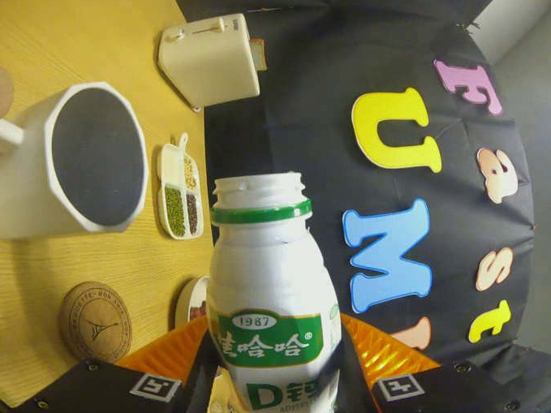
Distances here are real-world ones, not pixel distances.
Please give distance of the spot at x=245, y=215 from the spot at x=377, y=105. 776 mm.
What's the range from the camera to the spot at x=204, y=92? 456 mm.
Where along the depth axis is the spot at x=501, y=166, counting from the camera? 681 mm.
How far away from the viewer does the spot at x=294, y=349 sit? 85 mm.
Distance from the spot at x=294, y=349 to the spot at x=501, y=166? 1015 mm.
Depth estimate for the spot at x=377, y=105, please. 705 mm.
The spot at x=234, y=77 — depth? 419 mm.
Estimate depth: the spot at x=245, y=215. 88 mm.
